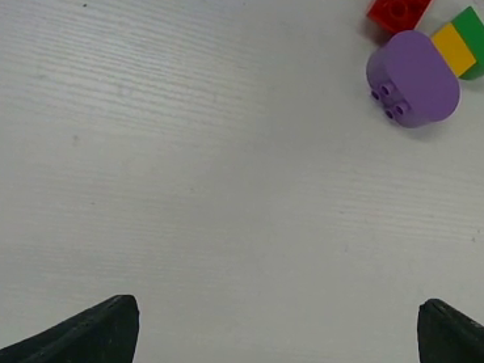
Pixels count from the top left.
[request] Which side edge of the frame is the purple brick located at x=412, y=81 closest to: left or right?
[reply] right
[request] If air were blown at the green lego located at x=468, y=22 from the photo's middle outward, which way would the green lego located at x=468, y=22 be pushed, left or right?
[reply] right
